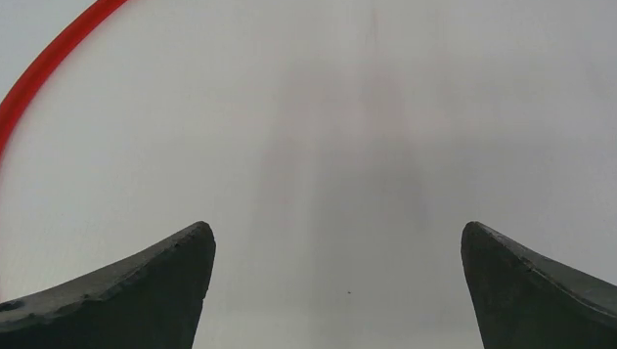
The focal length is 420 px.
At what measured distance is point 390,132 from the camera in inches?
11.15

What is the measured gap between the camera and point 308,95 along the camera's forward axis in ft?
1.003

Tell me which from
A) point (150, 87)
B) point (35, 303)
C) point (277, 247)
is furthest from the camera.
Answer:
point (150, 87)

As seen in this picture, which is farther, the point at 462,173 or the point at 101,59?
the point at 101,59

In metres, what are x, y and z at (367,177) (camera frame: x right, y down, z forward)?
(0.038, 0.002, 0.266)

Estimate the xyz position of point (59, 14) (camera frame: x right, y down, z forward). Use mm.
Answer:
(-212, -137, 373)

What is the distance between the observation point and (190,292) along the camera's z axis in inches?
5.13

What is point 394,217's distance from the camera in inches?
9.87

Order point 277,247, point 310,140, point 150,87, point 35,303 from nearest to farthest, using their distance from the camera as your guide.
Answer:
point 35,303 < point 277,247 < point 310,140 < point 150,87

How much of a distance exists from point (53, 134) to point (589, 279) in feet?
1.070

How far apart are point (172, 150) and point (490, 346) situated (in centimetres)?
23.3

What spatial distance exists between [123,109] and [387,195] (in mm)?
198

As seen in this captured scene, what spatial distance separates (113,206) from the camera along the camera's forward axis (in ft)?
0.885

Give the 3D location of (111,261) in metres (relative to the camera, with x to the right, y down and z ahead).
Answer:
(-0.113, 0.051, 0.250)

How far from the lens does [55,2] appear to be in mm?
382

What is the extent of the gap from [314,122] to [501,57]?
15.3cm

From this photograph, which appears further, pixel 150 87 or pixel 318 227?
pixel 150 87

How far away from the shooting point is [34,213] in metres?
0.272

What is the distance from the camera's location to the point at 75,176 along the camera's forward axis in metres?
0.284

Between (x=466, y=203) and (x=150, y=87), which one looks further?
(x=150, y=87)

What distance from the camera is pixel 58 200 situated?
275 mm

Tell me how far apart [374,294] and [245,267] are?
2.93 inches

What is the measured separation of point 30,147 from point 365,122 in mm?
230
